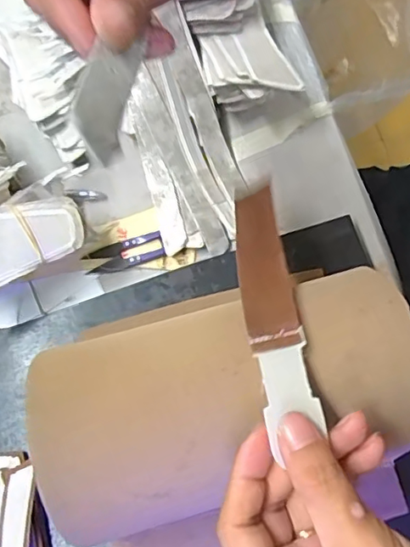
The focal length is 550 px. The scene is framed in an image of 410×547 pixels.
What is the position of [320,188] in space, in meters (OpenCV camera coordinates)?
(0.093, -0.066, 0.426)

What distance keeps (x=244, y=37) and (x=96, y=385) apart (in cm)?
32.0

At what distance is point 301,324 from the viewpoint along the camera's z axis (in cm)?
24.4

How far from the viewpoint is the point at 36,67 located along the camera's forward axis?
430 mm

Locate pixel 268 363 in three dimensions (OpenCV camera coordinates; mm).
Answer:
(29, 40, 238)

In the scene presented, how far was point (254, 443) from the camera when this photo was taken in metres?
0.223

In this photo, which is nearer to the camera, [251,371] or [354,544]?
[354,544]

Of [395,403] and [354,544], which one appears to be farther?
[395,403]

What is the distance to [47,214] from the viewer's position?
370 millimetres

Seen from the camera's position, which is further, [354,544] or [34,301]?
[34,301]

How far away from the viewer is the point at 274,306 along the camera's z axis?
0.256 m

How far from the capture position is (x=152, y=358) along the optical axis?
0.258 metres

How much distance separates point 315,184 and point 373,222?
0.179 feet

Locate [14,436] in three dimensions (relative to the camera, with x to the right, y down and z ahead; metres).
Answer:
(-0.123, 0.108, 0.368)

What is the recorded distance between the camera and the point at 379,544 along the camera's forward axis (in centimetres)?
18.7

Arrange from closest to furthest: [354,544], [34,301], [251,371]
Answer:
[354,544] < [251,371] < [34,301]

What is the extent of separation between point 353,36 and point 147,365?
0.546 m

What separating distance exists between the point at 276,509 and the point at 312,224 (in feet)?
0.754

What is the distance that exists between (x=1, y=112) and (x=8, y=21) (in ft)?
0.231

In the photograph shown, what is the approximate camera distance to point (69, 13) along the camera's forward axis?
204 millimetres

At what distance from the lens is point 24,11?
1.428 feet

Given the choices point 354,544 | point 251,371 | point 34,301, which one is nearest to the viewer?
point 354,544

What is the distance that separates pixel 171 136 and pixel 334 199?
0.135 meters
